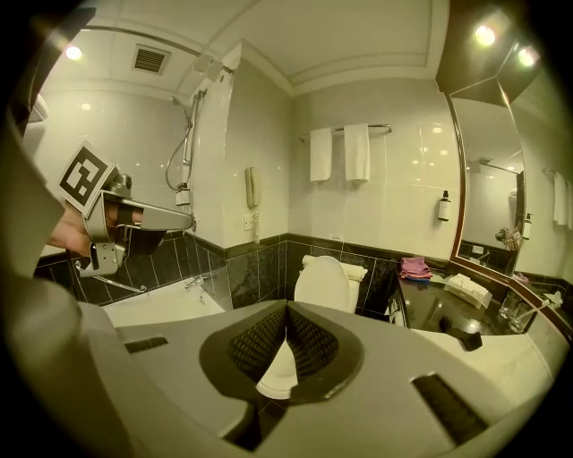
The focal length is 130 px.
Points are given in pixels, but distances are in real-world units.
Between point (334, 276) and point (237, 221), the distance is 0.63 m.
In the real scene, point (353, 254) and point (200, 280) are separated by 1.20 m, point to point.
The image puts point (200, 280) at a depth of 0.99 m.
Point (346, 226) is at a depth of 0.86 m.
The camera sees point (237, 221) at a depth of 0.71 m.
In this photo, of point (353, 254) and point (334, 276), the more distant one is point (353, 254).
